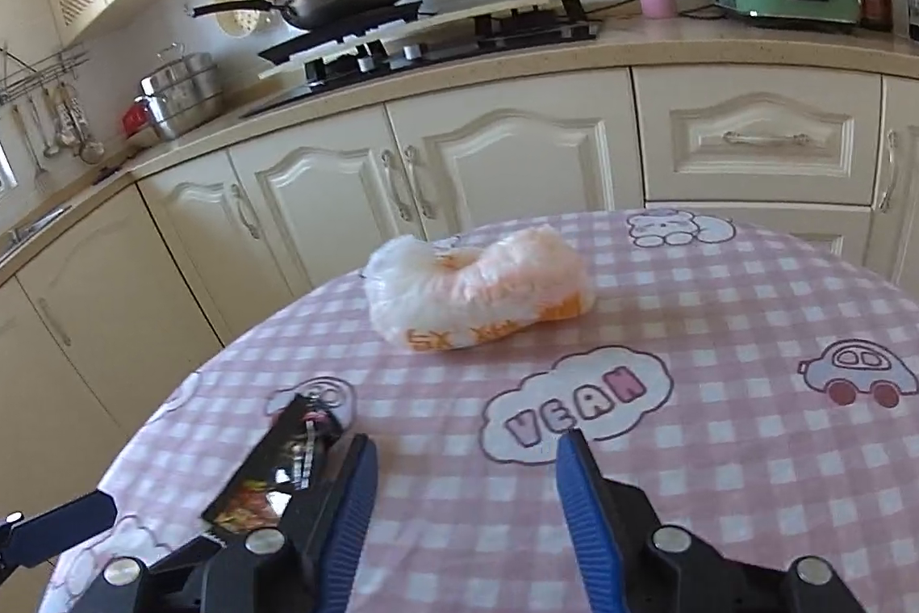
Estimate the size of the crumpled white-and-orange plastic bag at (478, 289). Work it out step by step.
True size ≈ 12.8 cm
Edges: (366, 298), (592, 280)
Size in the image = √((592 - 366)² + (298 - 280)²) = 227 px
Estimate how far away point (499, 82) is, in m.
0.701
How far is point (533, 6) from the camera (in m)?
0.819
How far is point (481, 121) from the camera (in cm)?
75.1
